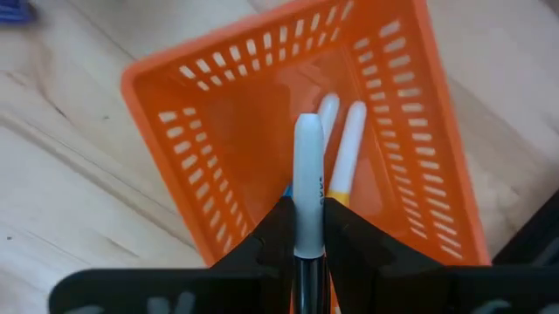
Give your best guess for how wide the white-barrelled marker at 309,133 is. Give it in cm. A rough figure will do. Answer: 1 cm
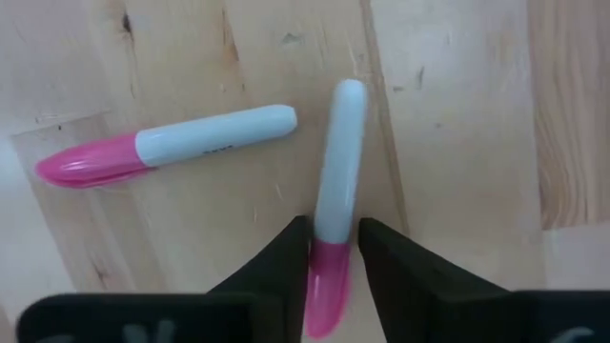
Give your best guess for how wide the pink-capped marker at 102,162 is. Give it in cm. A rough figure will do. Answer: 1 cm
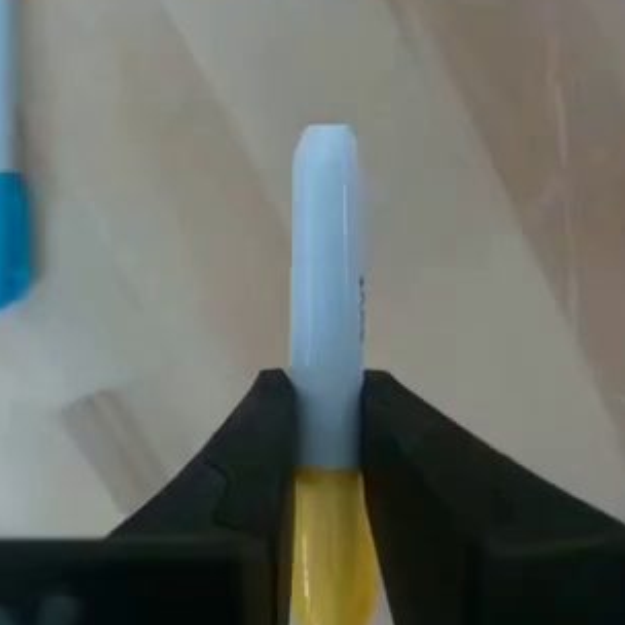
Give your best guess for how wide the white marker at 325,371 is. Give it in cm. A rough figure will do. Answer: 1 cm
